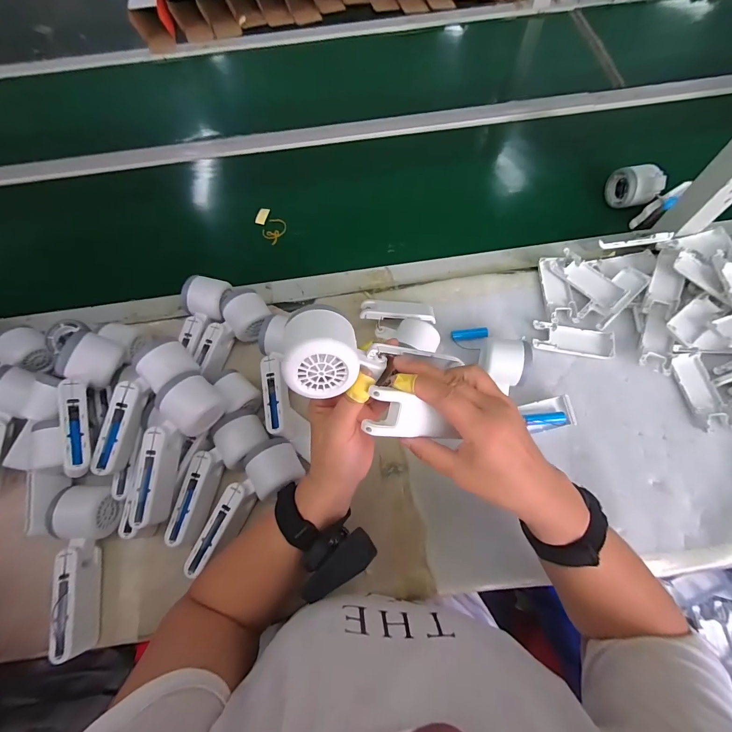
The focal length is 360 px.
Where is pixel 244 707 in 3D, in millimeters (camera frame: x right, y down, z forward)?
(-75, 212, 226)

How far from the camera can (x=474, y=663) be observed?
255mm

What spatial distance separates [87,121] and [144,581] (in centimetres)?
123.1

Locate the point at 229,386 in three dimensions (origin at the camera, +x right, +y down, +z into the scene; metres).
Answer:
(-0.167, 0.025, 0.447)

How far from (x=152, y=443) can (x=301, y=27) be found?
0.961m

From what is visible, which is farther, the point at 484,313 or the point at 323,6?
the point at 323,6

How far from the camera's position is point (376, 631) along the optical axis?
0.908 ft

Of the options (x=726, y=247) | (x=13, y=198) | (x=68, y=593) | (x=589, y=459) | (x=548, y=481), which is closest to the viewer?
(x=548, y=481)

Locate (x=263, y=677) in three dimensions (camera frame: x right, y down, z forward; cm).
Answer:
(-7.0, 21.3, 25.0)

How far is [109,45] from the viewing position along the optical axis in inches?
33.42

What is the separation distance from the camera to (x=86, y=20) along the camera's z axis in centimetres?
80.7

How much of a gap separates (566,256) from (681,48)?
705 millimetres

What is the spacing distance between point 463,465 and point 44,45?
4.062 feet

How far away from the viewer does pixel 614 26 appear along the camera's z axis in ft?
2.691

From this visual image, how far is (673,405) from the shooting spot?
0.464 meters

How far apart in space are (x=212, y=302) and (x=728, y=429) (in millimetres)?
670

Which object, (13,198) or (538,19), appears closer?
(13,198)

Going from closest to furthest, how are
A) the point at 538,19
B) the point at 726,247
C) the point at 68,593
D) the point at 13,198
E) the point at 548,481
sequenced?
the point at 548,481, the point at 68,593, the point at 726,247, the point at 13,198, the point at 538,19

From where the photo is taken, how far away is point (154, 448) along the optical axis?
0.387m

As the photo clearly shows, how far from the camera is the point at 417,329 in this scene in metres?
0.472

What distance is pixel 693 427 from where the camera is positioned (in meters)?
0.448

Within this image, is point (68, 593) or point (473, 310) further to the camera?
point (473, 310)

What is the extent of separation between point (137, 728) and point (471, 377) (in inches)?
12.21
